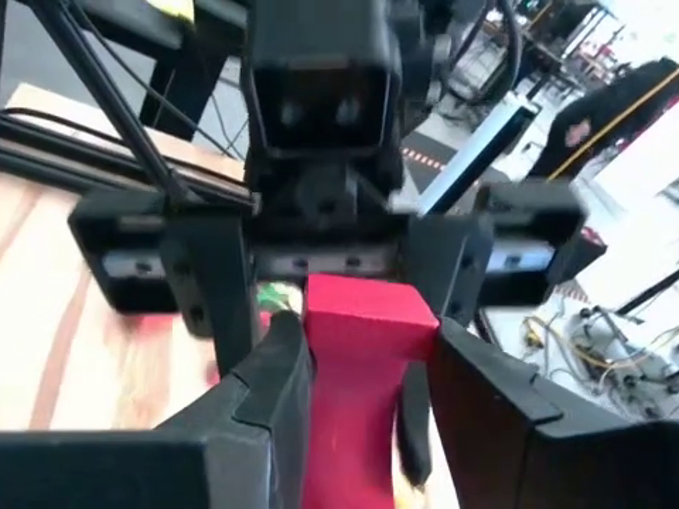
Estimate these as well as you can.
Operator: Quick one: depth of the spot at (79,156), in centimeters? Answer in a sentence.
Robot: Measured from the camera, the spot at (79,156) is 53 cm away.
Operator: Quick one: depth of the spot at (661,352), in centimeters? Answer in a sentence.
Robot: Measured from the camera, the spot at (661,352) is 311 cm away.
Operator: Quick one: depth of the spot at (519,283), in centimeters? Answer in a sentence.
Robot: Measured from the camera, the spot at (519,283) is 19 cm away.
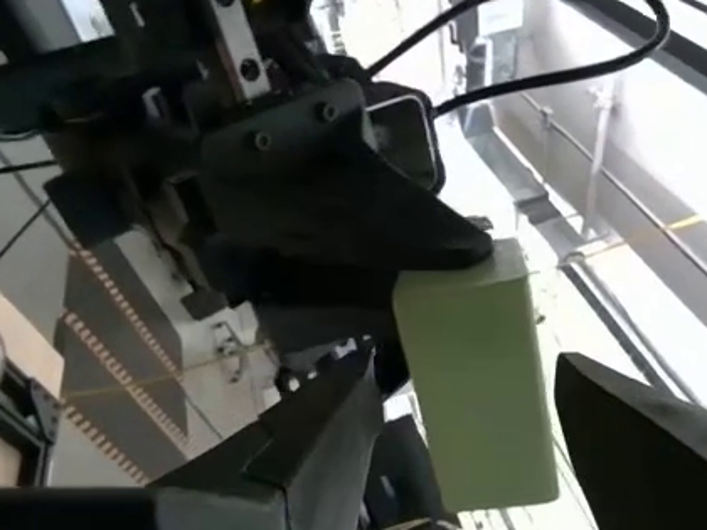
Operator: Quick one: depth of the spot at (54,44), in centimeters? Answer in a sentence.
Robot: Measured from the camera, the spot at (54,44) is 77 cm away.
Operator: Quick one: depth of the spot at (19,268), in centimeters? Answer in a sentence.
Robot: Measured from the camera, the spot at (19,268) is 265 cm away.
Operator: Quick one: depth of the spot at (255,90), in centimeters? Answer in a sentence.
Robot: Measured from the camera, the spot at (255,90) is 17 cm away.
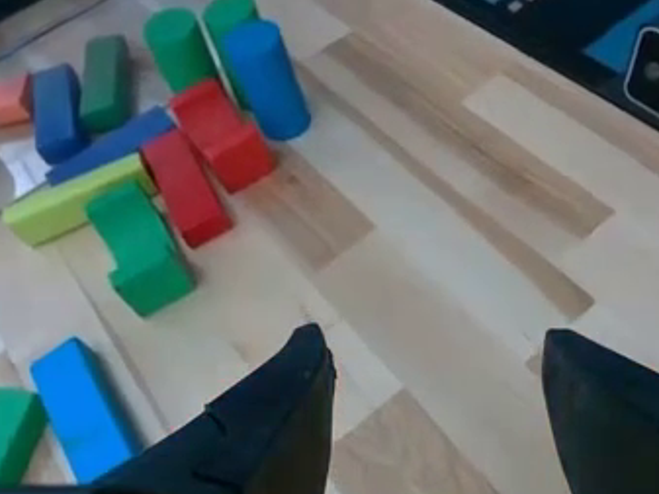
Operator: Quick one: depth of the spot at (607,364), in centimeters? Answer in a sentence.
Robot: Measured from the camera, the spot at (607,364) is 9 cm away.
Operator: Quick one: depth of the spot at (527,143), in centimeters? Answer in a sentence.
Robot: Measured from the camera, the spot at (527,143) is 32 cm away.
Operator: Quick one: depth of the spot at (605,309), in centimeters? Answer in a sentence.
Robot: Measured from the camera, the spot at (605,309) is 26 cm away.
